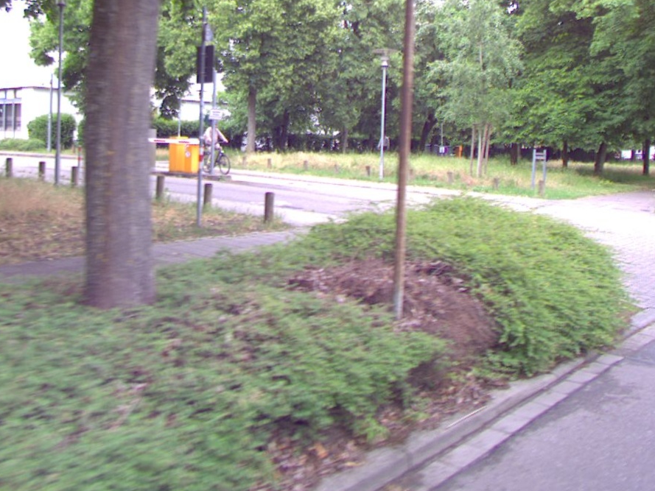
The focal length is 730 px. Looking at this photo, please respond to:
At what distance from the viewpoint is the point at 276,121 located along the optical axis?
4426 cm

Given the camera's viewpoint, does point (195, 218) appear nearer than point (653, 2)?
Yes

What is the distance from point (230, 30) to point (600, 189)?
1497 cm

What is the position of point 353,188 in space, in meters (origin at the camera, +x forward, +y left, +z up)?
(20.57, -0.69, 1.55)

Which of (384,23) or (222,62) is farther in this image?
(384,23)

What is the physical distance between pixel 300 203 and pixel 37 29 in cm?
2269

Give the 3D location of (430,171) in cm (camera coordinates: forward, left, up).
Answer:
(2537, -343, 246)

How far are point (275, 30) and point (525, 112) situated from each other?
11.4 m

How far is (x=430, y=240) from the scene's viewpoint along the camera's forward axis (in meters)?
5.94

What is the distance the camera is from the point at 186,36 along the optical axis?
30.5 meters

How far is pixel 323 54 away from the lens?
1251 inches

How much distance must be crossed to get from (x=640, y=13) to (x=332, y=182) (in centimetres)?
1256

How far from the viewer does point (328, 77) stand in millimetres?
35813

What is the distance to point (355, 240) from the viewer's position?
6465 mm

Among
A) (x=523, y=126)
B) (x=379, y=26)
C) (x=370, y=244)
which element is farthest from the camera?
(x=379, y=26)

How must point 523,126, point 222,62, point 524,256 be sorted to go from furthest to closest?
point 523,126
point 222,62
point 524,256

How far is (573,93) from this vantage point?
3166 cm

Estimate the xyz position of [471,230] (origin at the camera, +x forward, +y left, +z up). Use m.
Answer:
(6.34, -1.18, 0.14)

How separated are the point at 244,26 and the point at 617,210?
53.2ft

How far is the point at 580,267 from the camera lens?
6.33 m

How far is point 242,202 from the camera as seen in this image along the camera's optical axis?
14806mm

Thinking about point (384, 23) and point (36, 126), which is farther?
point (36, 126)

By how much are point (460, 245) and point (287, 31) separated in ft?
87.5
